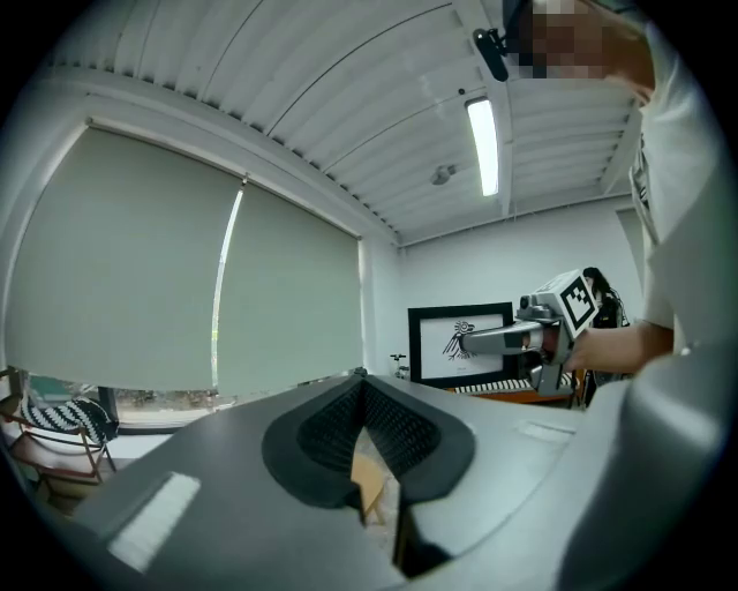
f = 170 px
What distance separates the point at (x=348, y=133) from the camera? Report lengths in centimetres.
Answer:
roughly 130 centimetres
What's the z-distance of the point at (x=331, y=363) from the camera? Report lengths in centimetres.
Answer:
roughly 184 centimetres
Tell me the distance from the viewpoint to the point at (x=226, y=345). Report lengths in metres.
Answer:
roughly 1.05 metres
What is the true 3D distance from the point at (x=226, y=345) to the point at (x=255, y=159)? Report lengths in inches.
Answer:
roughly 63 inches
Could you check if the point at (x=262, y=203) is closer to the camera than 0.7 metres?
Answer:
no
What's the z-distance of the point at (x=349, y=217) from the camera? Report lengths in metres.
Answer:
roughly 2.22 metres
